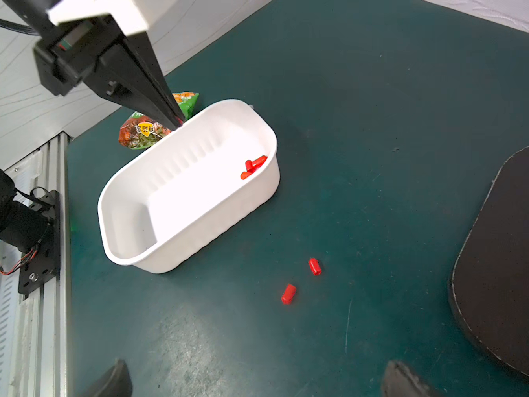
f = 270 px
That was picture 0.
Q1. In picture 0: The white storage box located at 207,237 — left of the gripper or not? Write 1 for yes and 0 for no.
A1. 1

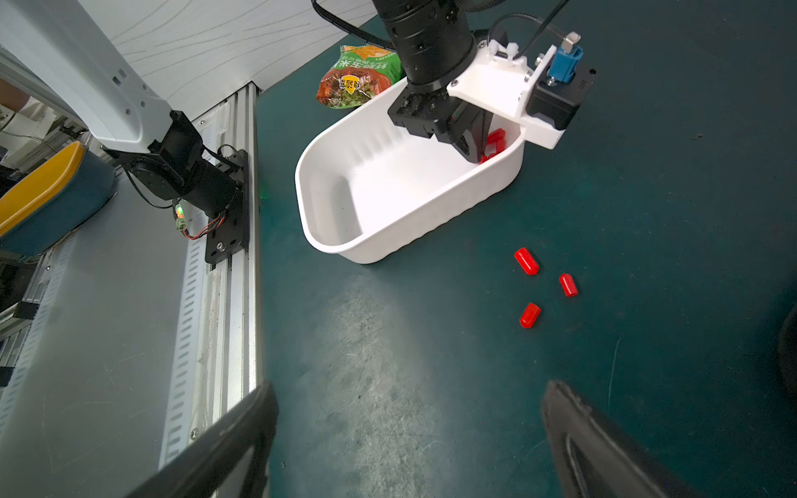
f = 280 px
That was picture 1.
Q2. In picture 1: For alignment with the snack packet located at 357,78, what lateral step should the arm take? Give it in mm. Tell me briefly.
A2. Best guess: 73 millimeters left.

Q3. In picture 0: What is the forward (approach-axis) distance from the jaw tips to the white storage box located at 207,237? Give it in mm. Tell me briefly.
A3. Estimated 249 millimeters.

